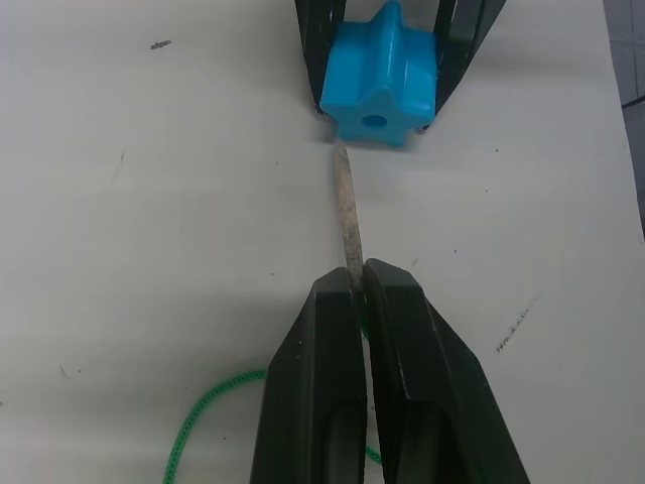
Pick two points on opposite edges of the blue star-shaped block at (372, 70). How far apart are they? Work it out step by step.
Physical size ≈ 3.2 cm
Edges: (328, 65), (436, 78)
Apparent size = √((436 − 328)² + (78 − 65)²) = 109 px
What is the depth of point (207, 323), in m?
0.119
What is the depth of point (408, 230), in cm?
12.6
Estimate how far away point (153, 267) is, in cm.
12.4
